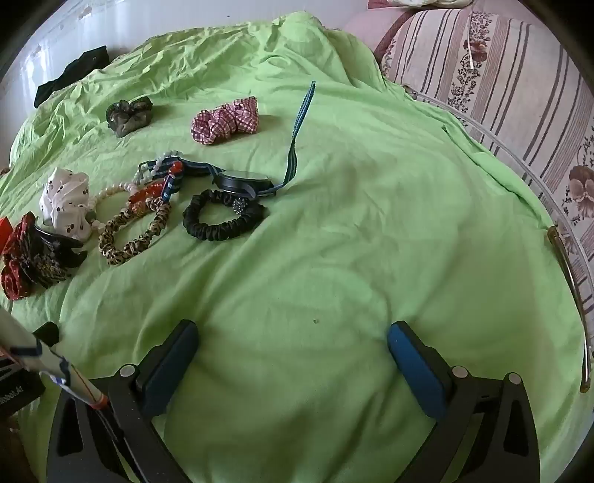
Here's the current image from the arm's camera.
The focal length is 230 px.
Which is at less depth: the spot at pixel (303, 66) or the spot at pixel (371, 265)?

spot at pixel (371, 265)

Where along the depth axis is the spot at pixel (407, 124), counting from the camera? Measure in centimeters.

24.6

Which is further off, the spot at pixel (185, 225) or the spot at pixel (260, 389)?

spot at pixel (185, 225)

Are the camera and the spot at pixel (270, 404) separated by more than 10 cm? Return a boolean.

False

What is the depth value of the spot at pixel (353, 182)? Measure in centimeters.

16.8

